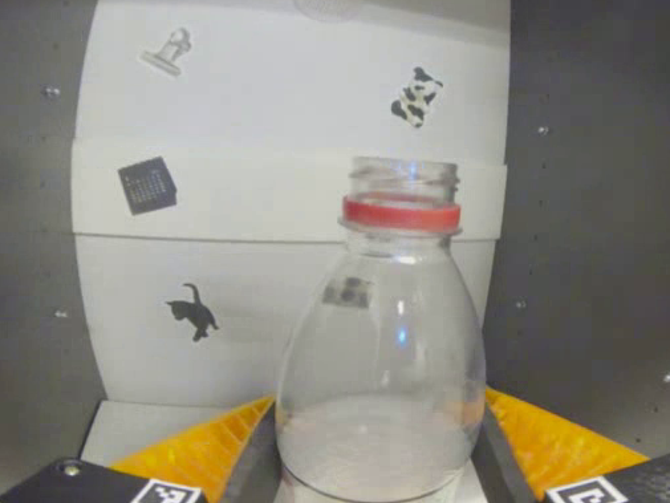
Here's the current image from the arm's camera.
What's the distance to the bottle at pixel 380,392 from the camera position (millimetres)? 106
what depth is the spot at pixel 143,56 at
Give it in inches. 10.2
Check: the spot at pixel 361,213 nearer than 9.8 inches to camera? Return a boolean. true
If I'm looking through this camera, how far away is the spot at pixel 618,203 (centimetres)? 22.8
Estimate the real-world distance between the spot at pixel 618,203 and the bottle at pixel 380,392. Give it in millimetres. 223
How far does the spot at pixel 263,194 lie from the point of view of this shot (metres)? 0.302
